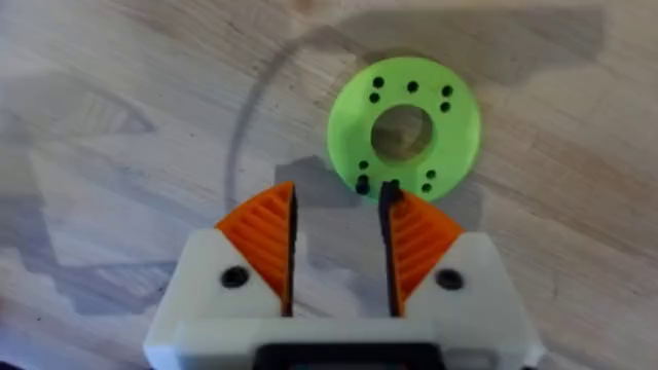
Q: camera to the spot at pixel column 199, row 85 distance pls
Tell me briefly.
A: About 23.5 centimeters from the camera.
Q: What is the direct line distance between the spot at pixel column 296, row 48 and the lime-green disc at column 404, row 130? Tell me briefly.
A: Around 8.2 centimeters, point to point.
Q: I'd like to know the distance between the spot at pixel column 544, row 94 and the spot at pixel column 385, row 142. Tell me briefly.
A: Around 9.7 centimeters.
Q: Camera distance of the lime-green disc at column 404, row 130? Tell me briefly.
A: About 23.2 centimeters.
Q: I'd like to know the distance between the spot at pixel column 132, row 147 and the spot at pixel column 367, row 190. Answer in a sentence.
A: That's roughly 15.9 centimeters.
Q: What is the true 3D distance from the spot at pixel column 281, row 154 to the spot at pixel column 199, row 85? Tell me briefly.
A: ~6.6 centimeters
Q: From this vantage point, how far off is the spot at pixel column 385, row 142? Tell me briefly.
A: About 23.5 centimeters.
